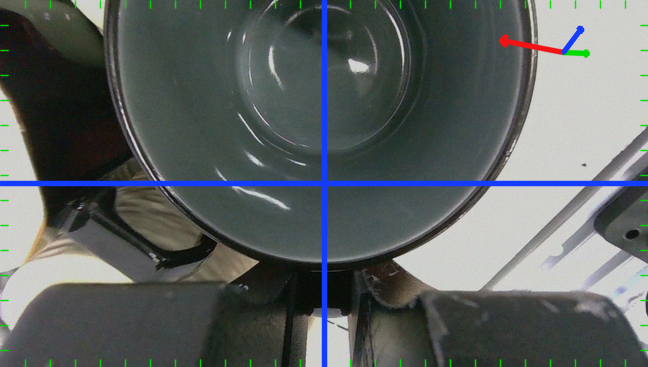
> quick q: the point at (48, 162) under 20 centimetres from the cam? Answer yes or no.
Yes
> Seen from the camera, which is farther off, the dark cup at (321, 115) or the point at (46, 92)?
The dark cup at (321, 115)
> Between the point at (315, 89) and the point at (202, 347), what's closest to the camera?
The point at (202, 347)
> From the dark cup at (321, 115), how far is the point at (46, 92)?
~8.5 centimetres
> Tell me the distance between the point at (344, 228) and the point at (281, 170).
~3.5 centimetres
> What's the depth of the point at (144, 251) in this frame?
~9.5 centimetres
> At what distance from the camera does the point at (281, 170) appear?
~11.6 centimetres
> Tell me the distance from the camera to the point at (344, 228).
~9.5 centimetres
